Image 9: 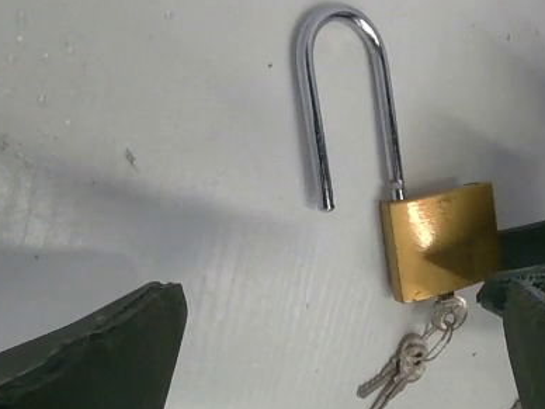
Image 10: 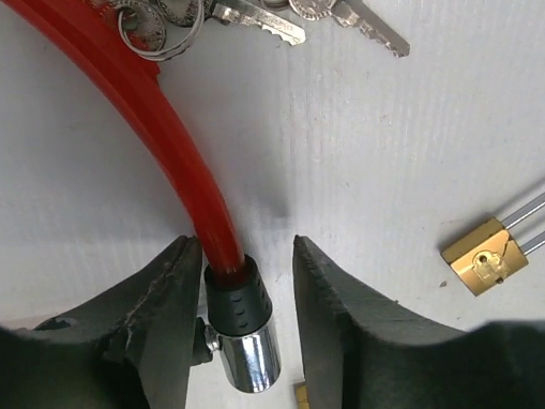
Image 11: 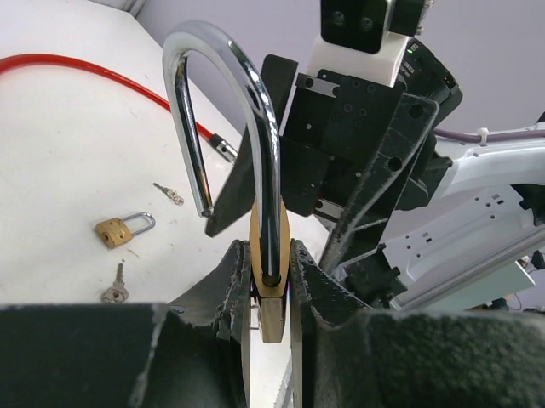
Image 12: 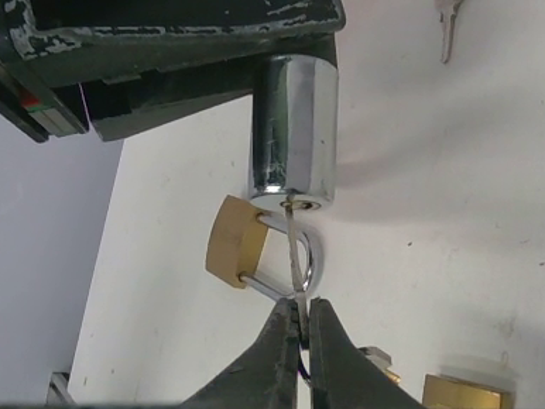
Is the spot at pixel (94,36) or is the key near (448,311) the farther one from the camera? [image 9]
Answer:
the key near (448,311)
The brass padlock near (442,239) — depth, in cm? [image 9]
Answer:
roughly 23.6 cm
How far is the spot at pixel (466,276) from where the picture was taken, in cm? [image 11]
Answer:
roughly 73.8 cm
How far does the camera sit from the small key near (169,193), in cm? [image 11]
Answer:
roughly 46.5 cm
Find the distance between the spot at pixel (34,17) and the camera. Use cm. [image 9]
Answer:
roughly 16.6 cm
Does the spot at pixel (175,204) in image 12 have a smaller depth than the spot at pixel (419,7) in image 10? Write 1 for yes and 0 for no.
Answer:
0
